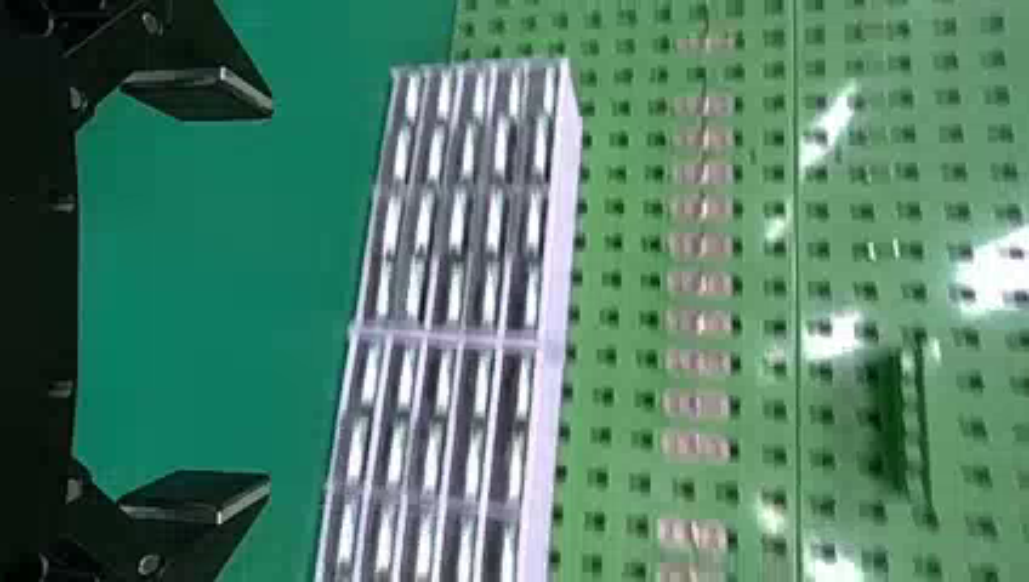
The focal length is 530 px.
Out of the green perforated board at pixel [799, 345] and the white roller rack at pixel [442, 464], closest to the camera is the white roller rack.
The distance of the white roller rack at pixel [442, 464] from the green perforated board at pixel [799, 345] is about four hundred thirty-five millimetres.
